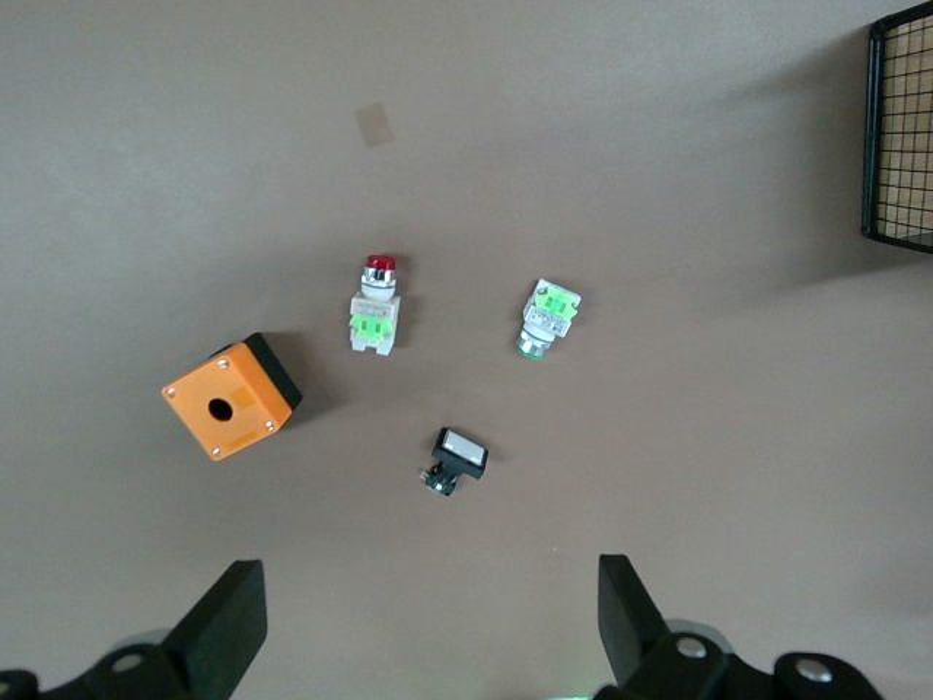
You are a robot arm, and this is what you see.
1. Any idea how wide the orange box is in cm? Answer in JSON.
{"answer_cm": 9.3}
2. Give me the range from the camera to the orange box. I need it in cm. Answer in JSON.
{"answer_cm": 46.7}
